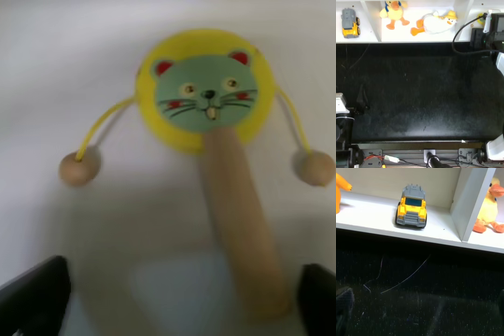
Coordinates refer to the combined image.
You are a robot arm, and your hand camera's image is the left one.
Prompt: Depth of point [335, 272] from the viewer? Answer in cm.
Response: Close to 11.1 cm.

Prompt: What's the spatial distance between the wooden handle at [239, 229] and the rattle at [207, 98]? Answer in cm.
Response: Looks like 5.2 cm.

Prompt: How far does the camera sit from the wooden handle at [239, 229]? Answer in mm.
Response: The depth is 103 mm.

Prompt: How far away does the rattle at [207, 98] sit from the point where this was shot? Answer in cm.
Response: About 12.1 cm.

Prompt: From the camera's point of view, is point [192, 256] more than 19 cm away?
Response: nope

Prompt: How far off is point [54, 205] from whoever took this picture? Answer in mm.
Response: Maybe 126 mm.

